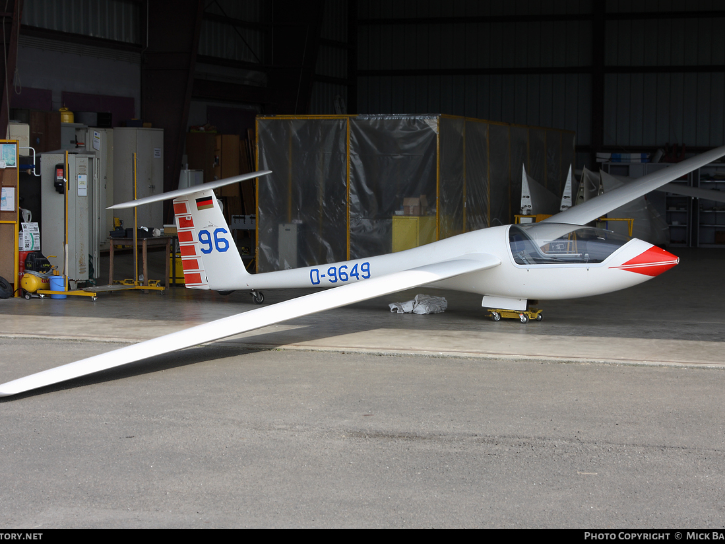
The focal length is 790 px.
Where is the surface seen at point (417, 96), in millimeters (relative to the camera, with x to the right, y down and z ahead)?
(1849, -5867, 26217)

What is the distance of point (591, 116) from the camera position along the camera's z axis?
24.5 metres

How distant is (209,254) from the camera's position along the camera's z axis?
33.0ft

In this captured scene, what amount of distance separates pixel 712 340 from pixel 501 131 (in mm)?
7917

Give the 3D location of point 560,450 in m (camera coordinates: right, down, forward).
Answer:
(1.25, 1.13, 4.96)

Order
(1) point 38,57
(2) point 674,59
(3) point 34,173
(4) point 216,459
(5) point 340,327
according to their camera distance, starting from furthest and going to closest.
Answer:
(2) point 674,59 > (1) point 38,57 > (3) point 34,173 > (5) point 340,327 > (4) point 216,459

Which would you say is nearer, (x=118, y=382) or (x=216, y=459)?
(x=216, y=459)

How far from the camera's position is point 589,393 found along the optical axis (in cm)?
630

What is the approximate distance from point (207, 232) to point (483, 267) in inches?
137

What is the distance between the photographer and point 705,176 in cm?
2169

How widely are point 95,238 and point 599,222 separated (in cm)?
1030

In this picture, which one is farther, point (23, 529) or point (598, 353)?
point (598, 353)

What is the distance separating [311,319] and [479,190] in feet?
18.4

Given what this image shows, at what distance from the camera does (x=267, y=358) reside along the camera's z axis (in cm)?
775

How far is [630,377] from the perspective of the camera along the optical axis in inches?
270

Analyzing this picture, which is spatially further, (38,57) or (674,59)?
(674,59)

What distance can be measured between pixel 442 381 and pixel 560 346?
195 cm

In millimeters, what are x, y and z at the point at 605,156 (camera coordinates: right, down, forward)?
(7217, -3442, 23396)

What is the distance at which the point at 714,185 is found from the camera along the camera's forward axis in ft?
71.9

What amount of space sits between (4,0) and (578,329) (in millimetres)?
10244

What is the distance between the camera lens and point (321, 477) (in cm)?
451

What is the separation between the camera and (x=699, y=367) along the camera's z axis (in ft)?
23.7

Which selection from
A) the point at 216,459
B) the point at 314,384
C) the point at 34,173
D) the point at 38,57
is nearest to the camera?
the point at 216,459
